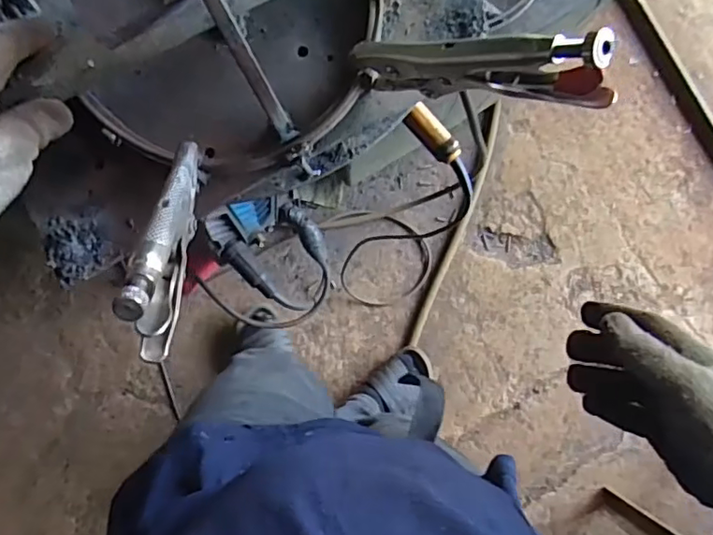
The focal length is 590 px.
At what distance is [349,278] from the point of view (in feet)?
4.084

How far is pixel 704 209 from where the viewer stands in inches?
49.30

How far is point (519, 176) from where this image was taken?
1265 millimetres

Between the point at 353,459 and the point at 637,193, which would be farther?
the point at 637,193

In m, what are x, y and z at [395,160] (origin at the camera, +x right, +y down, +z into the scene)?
(0.083, -0.230, 1.258)

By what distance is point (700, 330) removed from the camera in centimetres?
124.9

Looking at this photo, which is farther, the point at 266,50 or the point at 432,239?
the point at 432,239

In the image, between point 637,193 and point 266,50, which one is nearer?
point 266,50

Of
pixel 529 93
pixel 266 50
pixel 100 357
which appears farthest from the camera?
pixel 100 357

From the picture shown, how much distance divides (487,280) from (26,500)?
3.498 feet

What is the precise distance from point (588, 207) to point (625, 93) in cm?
26.7

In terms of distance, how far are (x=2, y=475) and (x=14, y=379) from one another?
0.664 ft

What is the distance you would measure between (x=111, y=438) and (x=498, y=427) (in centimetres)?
80.7

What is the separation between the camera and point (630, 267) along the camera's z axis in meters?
1.256

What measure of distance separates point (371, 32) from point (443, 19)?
2.14 inches

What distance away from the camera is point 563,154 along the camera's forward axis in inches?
50.14

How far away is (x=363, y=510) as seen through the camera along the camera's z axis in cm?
27.3

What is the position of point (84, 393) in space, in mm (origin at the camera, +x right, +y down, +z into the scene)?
(-567, 262, 1221)

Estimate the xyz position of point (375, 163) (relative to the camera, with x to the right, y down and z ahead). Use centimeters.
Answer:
(4.1, -22.1, 124.0)

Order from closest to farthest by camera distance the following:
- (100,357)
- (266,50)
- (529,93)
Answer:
(529,93)
(266,50)
(100,357)

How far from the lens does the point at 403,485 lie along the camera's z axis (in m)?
0.289

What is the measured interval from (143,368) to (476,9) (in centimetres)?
103.6

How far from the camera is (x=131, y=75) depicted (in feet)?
1.389
